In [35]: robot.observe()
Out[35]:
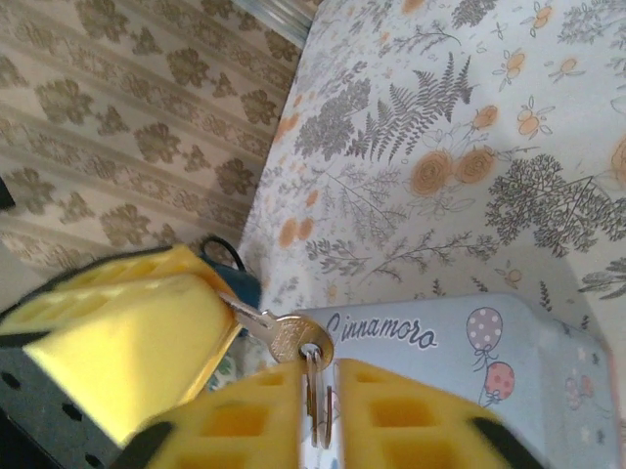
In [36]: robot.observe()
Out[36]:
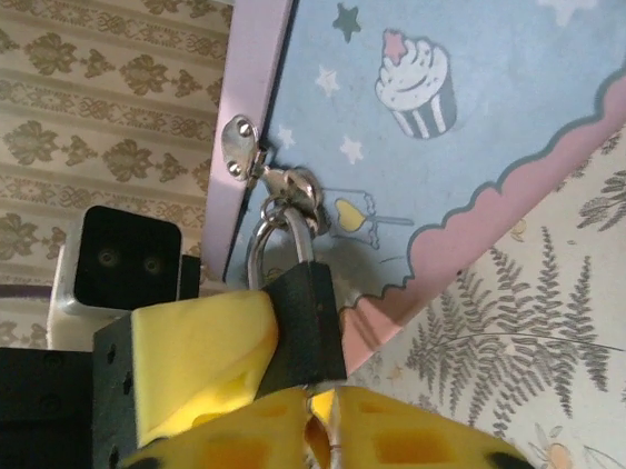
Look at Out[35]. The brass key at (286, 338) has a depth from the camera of 10 cm.
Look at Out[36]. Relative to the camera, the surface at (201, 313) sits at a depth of 10 cm.
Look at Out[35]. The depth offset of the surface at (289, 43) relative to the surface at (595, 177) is 54 cm.
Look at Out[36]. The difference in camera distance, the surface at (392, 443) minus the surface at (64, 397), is -7 cm.
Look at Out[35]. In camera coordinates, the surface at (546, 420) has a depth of 12 cm.
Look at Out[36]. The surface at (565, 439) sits 16 cm from the camera.
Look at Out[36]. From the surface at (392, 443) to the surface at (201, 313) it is 5 cm.
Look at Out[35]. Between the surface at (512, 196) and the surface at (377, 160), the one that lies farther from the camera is the surface at (377, 160).
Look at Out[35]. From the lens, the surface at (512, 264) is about 23 cm away.
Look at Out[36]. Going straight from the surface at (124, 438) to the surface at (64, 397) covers 5 cm.
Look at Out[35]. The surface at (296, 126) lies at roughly 57 cm from the camera.
